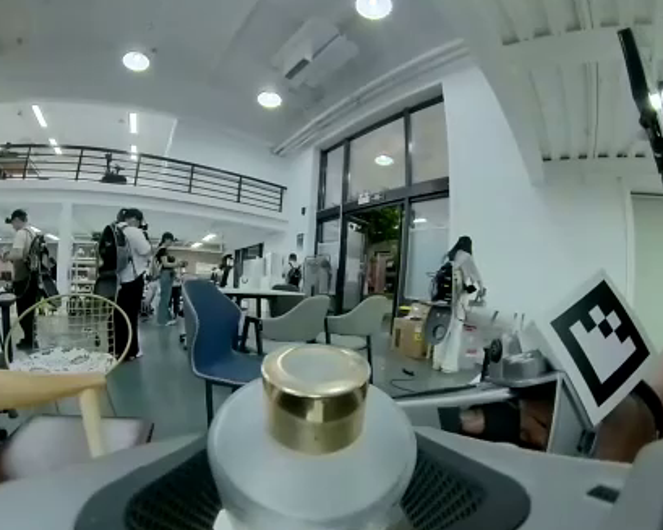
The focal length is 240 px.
the point at (213,107) depth estimate (m):
5.13
farther object (the bottle @ (312,501) | the point at (125,188)):
point at (125,188)
distance camera to the point at (187,383) (m):
1.58
the point at (281,89)/the point at (96,229) closer to camera:
point at (96,229)
true distance the point at (96,229) to the bottle @ (312,501) (m):
6.62
range to the point at (383,106) (m):
4.68
camera range to the point at (373,107) (m):
4.86
